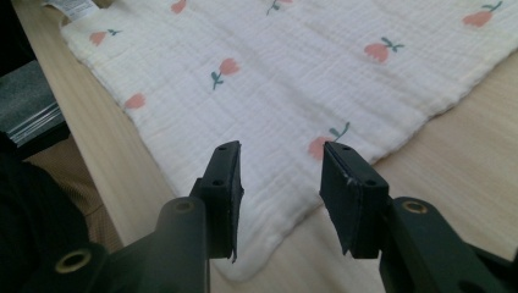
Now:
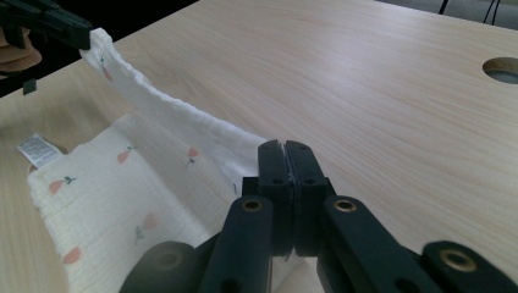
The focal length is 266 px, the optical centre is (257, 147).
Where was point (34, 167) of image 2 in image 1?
[68, 20]
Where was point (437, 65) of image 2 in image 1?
out of view
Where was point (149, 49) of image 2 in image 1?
out of view
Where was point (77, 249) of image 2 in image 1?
[140, 95]
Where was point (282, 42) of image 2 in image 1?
out of view
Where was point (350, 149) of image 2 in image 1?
out of view
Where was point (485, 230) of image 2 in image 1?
out of view
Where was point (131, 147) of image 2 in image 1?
out of view
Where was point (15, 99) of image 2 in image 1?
out of view
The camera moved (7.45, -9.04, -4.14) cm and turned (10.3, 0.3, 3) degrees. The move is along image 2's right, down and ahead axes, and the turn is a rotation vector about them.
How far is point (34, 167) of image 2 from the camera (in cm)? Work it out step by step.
Same point in image 1: (68, 20)
Lens distortion: small
Corrected for the turn = (68, 20) rotated by (-10.3, -0.3, -3) degrees = (73, 83)
Disparity in y = 83 - 167 = -84 px
Pixels from centre = 83 - 147 = -64 px
Depth = (focal length * move down - pixels from centre * move ahead) / disparity = (266 * (-9.04) - (-64) * (-4.14)) / (-84) = (-2404.64 - 264.96) / (-84) = -2669.6 / (-84) = 31.8 cm
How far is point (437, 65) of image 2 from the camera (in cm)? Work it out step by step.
Same point in image 1: out of view, so can't triangulate
Depth: about 31.2 cm
